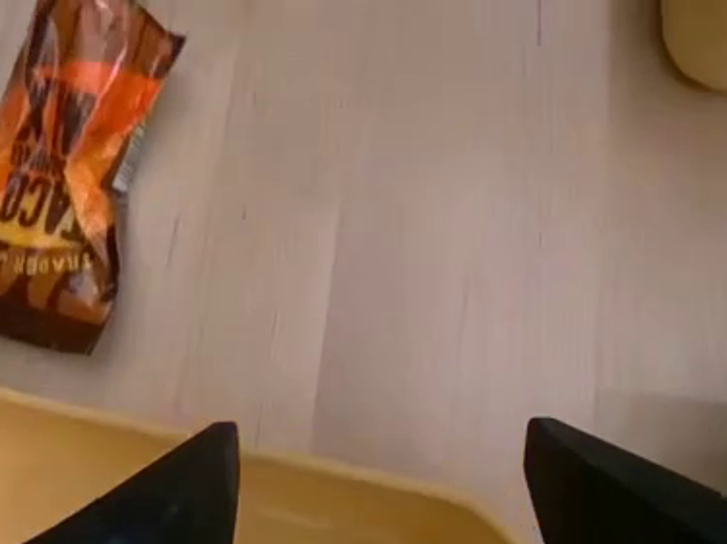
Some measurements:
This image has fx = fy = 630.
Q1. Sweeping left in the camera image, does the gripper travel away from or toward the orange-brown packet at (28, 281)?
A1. toward

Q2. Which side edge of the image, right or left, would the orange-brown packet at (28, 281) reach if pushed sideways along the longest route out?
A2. right

